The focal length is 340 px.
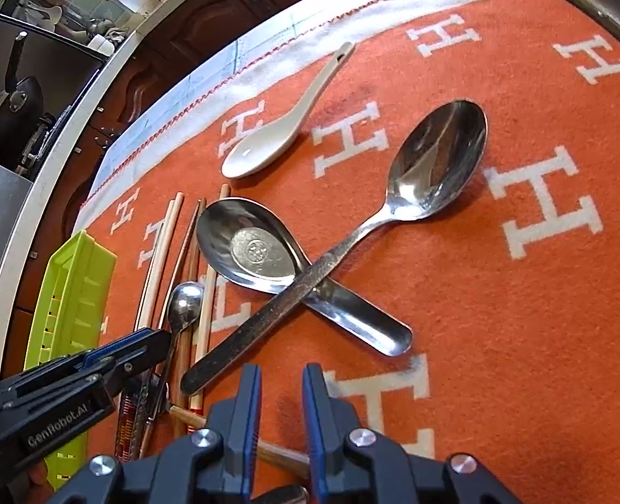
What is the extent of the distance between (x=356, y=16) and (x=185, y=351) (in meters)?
0.31

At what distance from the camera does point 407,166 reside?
140mm

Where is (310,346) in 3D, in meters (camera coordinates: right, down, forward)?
(0.001, 0.042, 0.144)

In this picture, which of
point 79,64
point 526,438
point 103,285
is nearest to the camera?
point 526,438

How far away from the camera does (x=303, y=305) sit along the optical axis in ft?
0.51

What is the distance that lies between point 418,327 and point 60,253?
0.37 m

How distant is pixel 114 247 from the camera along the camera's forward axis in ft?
1.00

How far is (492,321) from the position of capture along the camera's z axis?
0.11 meters

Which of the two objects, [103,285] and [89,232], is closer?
[103,285]

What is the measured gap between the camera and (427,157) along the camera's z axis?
0.14 metres

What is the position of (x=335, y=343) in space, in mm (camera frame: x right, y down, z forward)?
(11, 39, 138)

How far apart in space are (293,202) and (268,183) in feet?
0.10

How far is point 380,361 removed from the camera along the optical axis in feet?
0.41

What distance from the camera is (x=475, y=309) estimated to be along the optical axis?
0.11 metres

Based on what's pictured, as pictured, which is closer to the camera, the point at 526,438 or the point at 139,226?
the point at 526,438

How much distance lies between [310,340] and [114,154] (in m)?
0.53

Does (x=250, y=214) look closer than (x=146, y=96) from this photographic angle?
Yes

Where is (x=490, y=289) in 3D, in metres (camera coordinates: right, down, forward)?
(0.069, 0.013, 0.114)

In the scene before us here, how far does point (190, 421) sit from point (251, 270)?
0.08 meters

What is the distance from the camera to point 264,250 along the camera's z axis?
0.17m

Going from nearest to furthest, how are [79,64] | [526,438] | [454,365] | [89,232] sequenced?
1. [526,438]
2. [454,365]
3. [89,232]
4. [79,64]

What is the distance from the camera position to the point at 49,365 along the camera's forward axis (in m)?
0.16

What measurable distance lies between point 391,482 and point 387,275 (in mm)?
90
